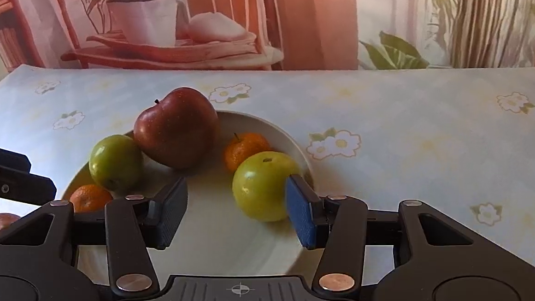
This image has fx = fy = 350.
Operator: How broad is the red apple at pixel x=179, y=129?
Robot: ~63 mm
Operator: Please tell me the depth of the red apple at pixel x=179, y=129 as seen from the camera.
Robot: ~251 mm
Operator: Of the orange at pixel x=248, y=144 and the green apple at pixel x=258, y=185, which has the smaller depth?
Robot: The green apple
